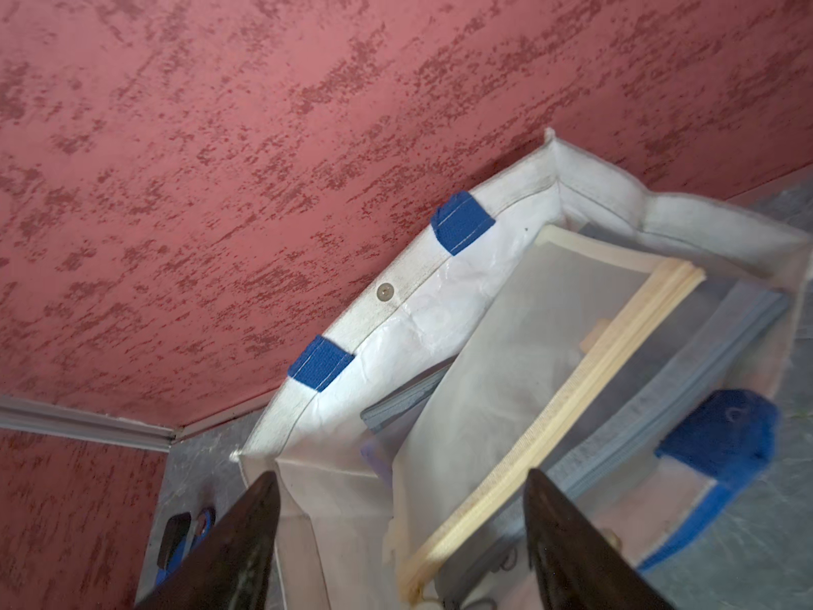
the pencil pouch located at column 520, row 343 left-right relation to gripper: right
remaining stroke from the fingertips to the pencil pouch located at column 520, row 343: 12.9cm
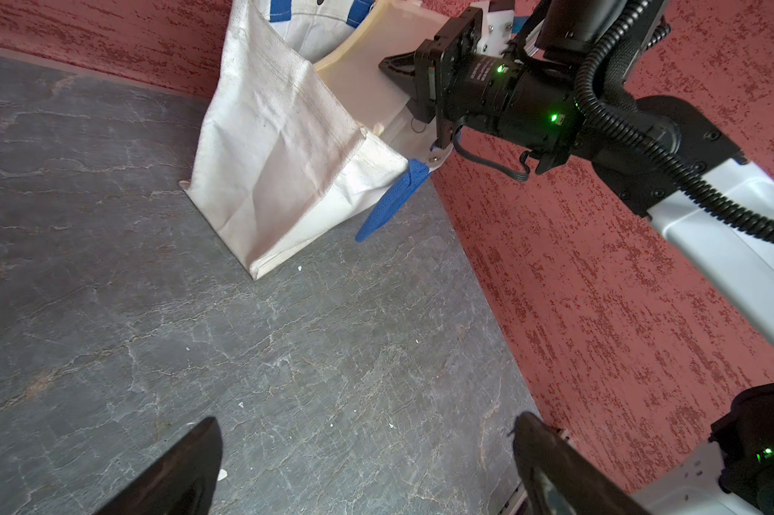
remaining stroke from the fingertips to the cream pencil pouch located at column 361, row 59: 36.2cm
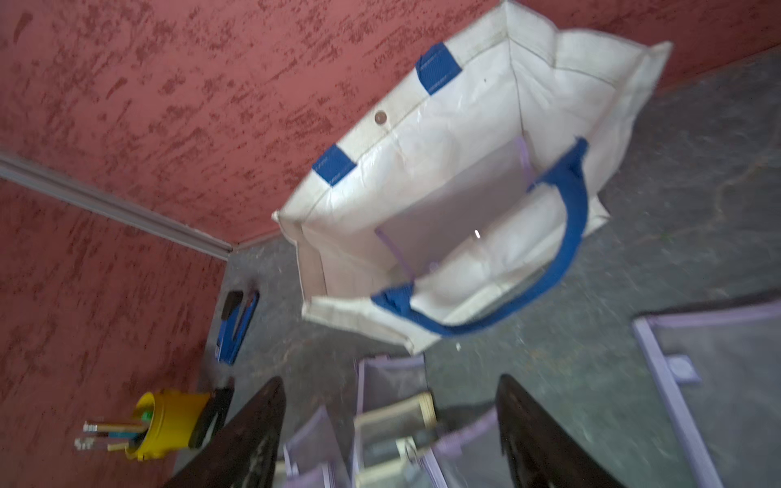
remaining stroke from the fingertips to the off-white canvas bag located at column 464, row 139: 29.2cm
